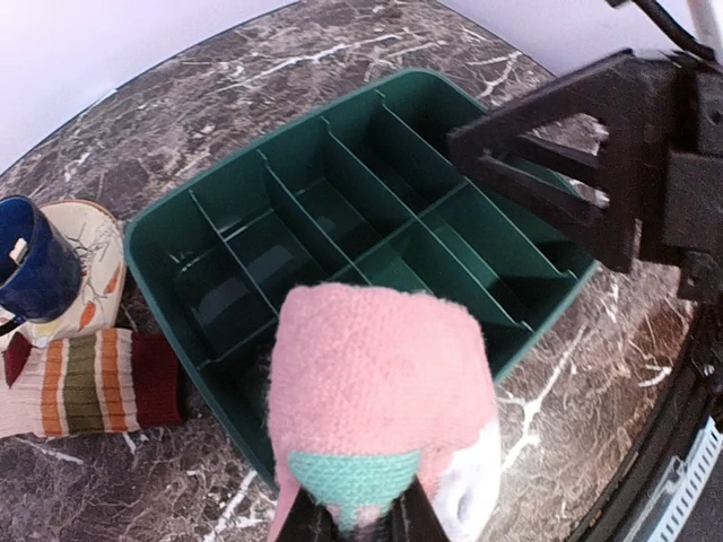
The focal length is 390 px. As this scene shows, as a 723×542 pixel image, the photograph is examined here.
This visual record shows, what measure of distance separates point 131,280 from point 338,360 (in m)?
0.311

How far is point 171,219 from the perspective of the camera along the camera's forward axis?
0.871 ft

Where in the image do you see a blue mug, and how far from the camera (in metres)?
(34, 262), 0.223 metres

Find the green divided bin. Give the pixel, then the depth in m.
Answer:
(373,215), 0.328 m

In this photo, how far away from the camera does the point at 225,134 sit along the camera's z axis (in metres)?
0.384

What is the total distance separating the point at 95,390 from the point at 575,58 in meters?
0.733

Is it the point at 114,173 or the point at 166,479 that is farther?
the point at 114,173

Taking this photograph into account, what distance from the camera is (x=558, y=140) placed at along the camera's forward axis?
1.365 feet

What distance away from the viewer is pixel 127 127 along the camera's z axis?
38.6 cm

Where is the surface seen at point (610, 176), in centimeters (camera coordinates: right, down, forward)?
(7.7, -2.8, 9.5)

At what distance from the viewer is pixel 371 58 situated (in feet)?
1.481

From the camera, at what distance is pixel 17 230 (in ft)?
0.811

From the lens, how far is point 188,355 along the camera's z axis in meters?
0.211

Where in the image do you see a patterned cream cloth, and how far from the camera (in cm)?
(99, 254), 30.7 cm

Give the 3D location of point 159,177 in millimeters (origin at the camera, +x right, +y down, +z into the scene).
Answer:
(-197, -97, 357)

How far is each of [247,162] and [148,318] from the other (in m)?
0.157

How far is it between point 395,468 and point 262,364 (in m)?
0.240

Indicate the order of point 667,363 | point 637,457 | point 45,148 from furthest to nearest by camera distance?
point 45,148, point 667,363, point 637,457

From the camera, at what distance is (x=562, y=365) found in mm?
304
